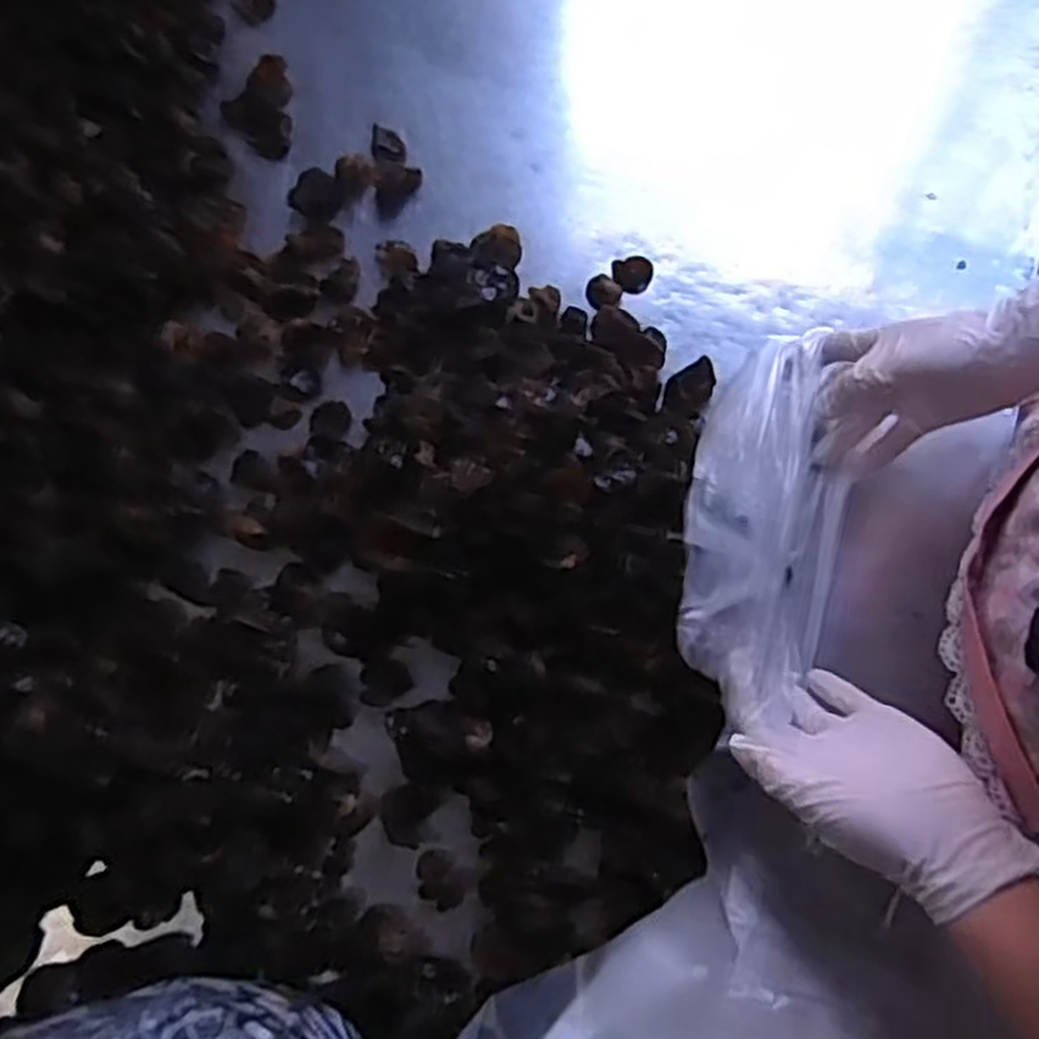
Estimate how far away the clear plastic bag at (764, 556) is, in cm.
56.5
